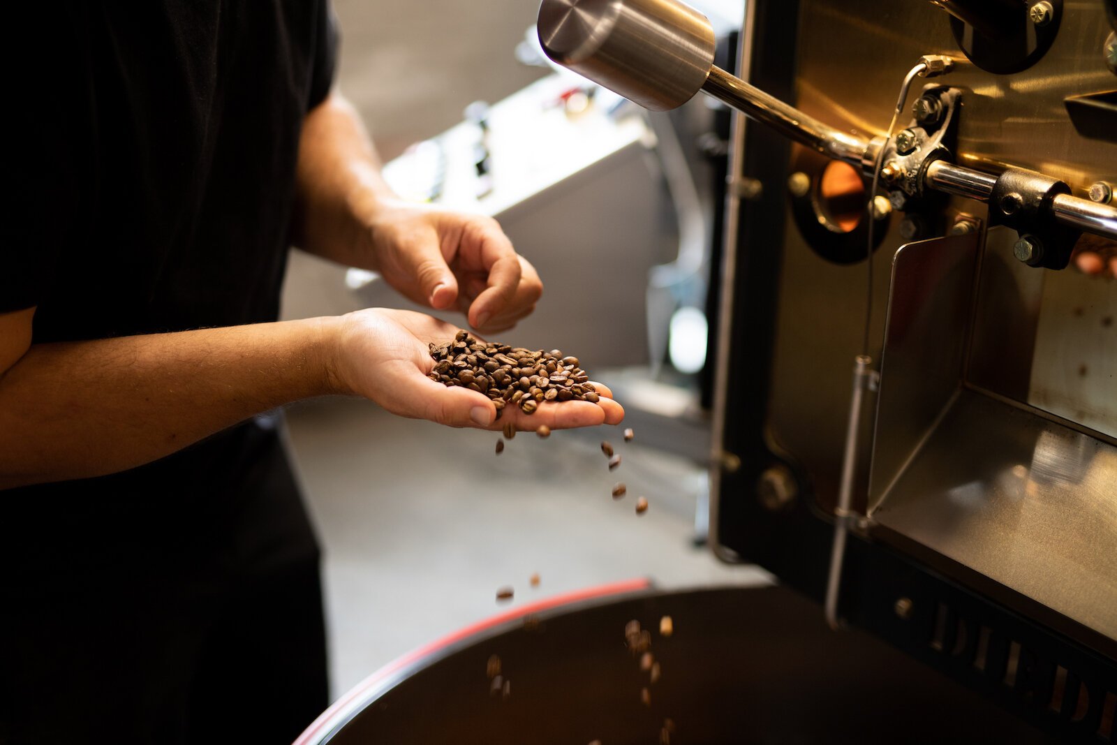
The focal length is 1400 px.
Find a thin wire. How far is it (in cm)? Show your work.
Pixel: (873, 195)
Endpoints: (861, 353), (913, 67)
Size in pixels = √((913 − 861)² + (353 − 67)²) = 291 px
Physical size ≈ 18.0 cm
Depth = focal length × physical size / size in pixels = 1400 × 18.0 / 291 = 86.6 cm
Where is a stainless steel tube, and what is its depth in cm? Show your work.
Pixel: (785, 119)
Endpoints: (706, 78), (863, 156)
Size in pixels = √((863 − 706)² + (156 − 78)²) = 175 px
Physical size ≈ 11.0 cm
Depth = focal length × physical size / size in pixels = 1400 × 11.0 / 175 = 88.0 cm
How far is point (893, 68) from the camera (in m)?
0.907
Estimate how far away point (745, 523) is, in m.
1.119
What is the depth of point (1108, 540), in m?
0.824
